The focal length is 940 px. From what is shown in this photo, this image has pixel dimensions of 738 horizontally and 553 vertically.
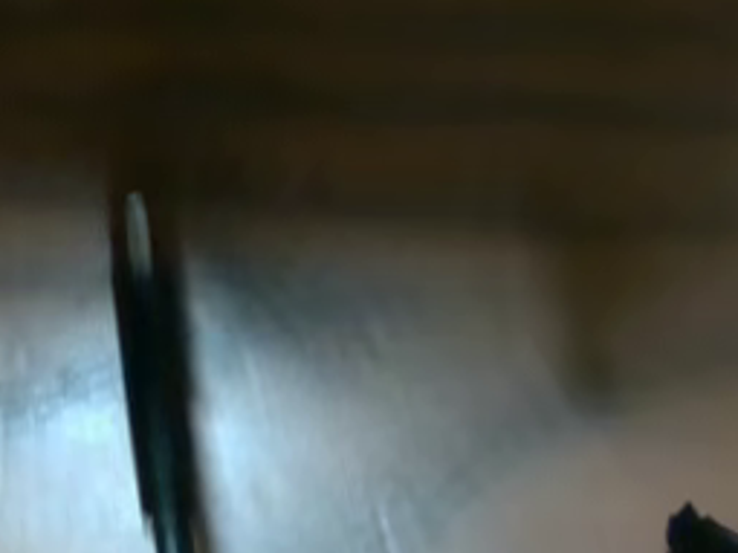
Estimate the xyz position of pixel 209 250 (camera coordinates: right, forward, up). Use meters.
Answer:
(-0.018, 0.107, 0.003)

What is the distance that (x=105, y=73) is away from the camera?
0.098 metres

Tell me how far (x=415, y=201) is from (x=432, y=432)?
0.030 metres

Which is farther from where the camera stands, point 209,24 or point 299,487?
point 299,487

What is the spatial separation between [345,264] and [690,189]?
0.127 feet

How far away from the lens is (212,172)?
0.104 meters

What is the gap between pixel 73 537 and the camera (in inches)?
4.58

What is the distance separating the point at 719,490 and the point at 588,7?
2.49 inches

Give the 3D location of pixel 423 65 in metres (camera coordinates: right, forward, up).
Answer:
(0.005, 0.104, 0.022)

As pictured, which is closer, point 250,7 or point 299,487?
point 250,7

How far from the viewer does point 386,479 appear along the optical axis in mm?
121

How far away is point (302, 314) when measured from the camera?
112 mm

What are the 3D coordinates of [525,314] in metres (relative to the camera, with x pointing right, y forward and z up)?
(0.017, 0.117, -0.004)

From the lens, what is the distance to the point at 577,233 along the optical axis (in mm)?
114

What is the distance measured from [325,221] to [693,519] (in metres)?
0.062

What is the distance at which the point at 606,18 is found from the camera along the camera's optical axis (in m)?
0.106

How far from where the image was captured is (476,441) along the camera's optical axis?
4.78 inches

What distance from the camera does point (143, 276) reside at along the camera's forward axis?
0.349 ft

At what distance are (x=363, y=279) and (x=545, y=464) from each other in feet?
0.113

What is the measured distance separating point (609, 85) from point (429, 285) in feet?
0.093
